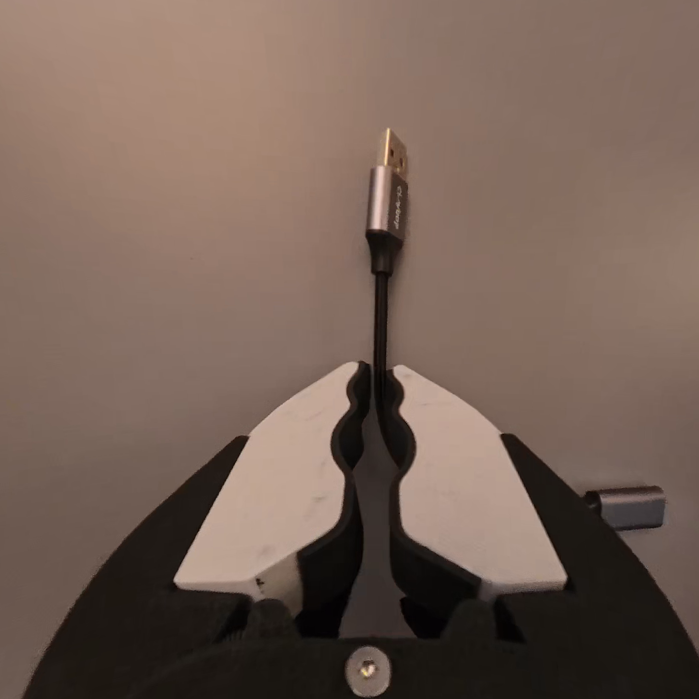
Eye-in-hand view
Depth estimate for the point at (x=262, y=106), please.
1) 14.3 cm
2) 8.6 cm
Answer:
1) 14.3 cm
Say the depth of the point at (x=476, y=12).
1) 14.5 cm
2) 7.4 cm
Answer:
1) 14.5 cm
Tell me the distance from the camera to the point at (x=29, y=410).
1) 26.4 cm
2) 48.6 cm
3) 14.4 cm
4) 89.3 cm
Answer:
3) 14.4 cm
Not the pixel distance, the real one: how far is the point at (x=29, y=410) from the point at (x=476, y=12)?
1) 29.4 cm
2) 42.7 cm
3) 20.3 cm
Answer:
3) 20.3 cm
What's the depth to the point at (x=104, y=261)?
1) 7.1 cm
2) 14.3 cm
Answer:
2) 14.3 cm
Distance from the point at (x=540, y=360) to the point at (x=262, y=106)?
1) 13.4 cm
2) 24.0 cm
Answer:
1) 13.4 cm
